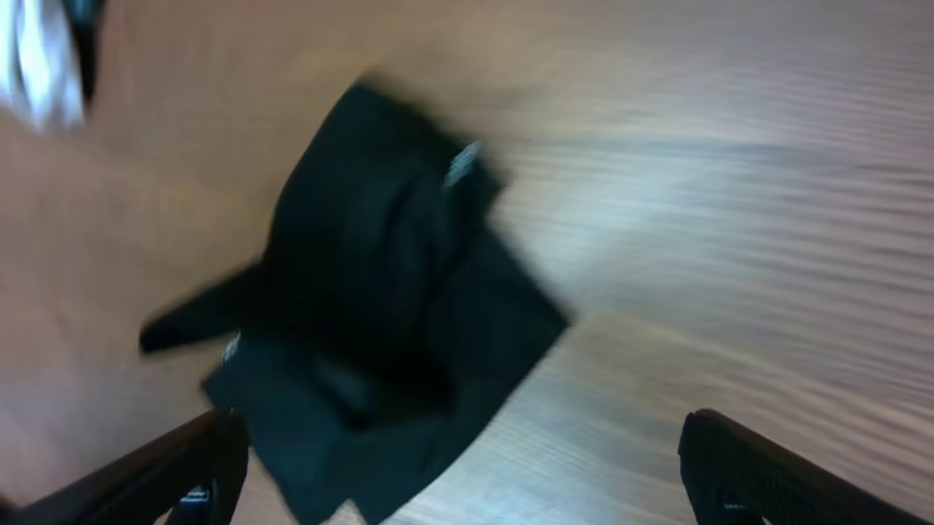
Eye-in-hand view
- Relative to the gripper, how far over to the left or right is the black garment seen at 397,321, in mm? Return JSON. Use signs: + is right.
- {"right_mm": -45}
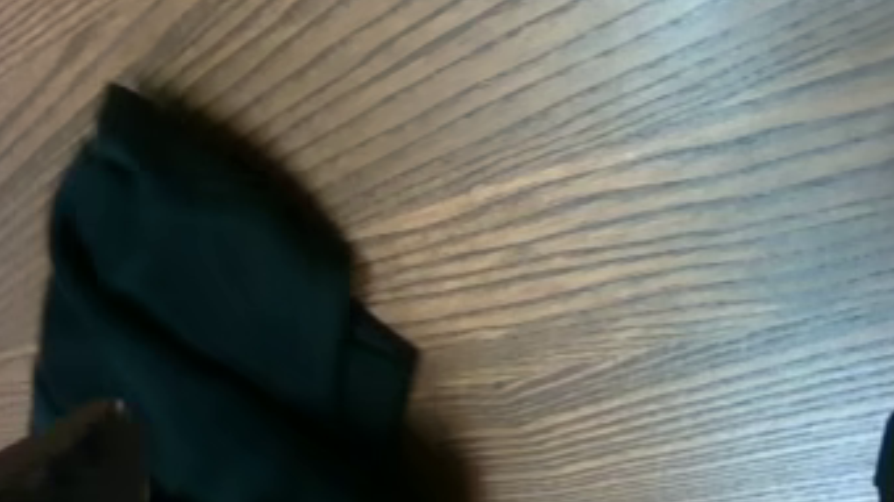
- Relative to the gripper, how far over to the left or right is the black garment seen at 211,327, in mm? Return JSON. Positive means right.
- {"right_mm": -122}
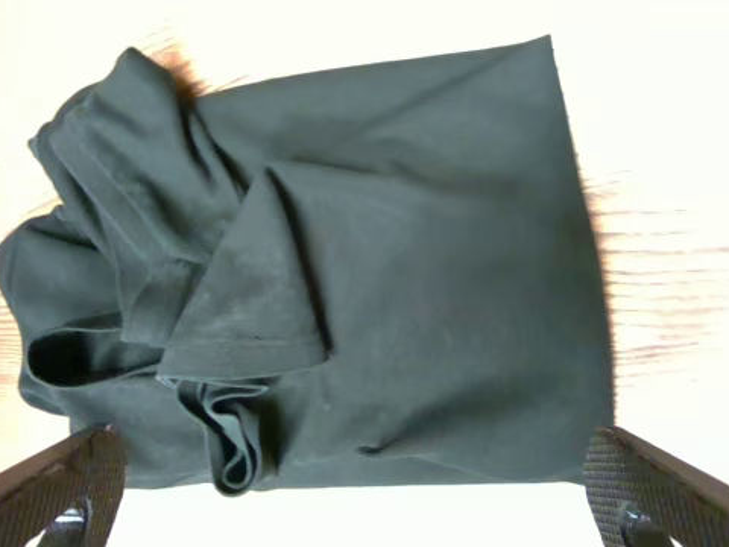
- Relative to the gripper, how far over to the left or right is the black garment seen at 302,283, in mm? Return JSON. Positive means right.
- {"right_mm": -26}
